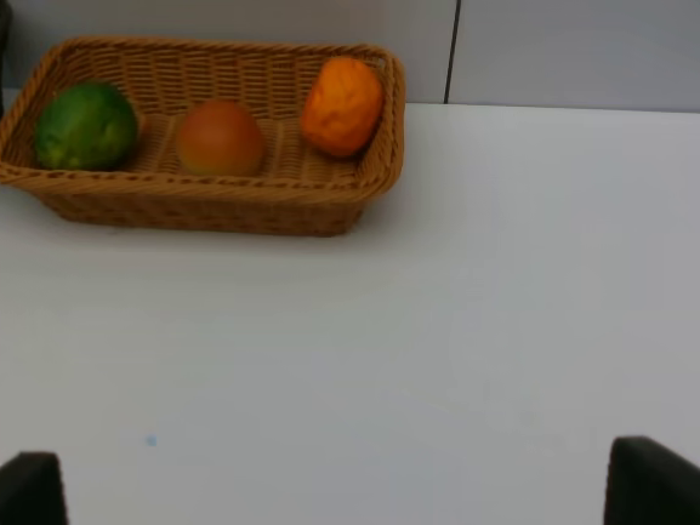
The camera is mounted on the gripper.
[INFO] fingertip approach offset of the tan basket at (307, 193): 38.3 cm
[INFO] the tan basket offset left or right of the jaws: left by 0.5 cm
